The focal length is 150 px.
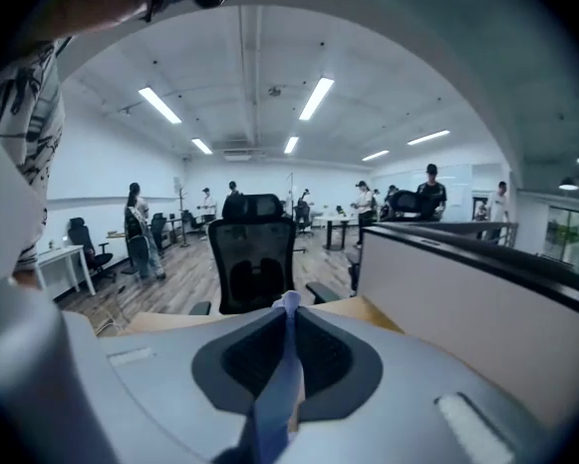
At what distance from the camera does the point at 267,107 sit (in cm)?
274.6

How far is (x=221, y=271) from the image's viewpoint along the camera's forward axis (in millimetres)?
776

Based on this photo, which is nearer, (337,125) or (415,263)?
(415,263)

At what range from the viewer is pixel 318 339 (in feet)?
0.246

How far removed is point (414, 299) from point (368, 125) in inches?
166.50

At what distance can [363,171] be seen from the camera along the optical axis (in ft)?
18.224

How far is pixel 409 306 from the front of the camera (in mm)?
292

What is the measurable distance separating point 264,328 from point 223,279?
81.4 cm

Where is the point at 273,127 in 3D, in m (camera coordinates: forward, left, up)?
(3.530, 0.429, 2.760)

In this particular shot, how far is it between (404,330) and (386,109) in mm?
3886

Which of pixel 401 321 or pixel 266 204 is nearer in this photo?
pixel 401 321

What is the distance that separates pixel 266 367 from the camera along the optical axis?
7.6 cm

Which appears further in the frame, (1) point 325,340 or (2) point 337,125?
(2) point 337,125

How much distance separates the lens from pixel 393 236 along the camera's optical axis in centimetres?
36.7

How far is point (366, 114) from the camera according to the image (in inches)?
104.12

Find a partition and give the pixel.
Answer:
(472,285)

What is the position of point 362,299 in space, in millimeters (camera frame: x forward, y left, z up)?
(488, -265, -247)

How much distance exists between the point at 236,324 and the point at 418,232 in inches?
19.07
